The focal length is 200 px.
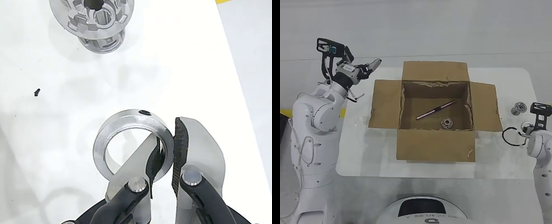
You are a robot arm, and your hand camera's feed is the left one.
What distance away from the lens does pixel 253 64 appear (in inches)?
33.05

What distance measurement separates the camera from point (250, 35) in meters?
0.845

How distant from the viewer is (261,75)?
0.838 metres

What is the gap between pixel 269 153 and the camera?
0.810 meters

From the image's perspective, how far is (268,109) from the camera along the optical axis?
0.829 meters

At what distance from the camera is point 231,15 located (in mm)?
845

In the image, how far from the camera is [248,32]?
847mm
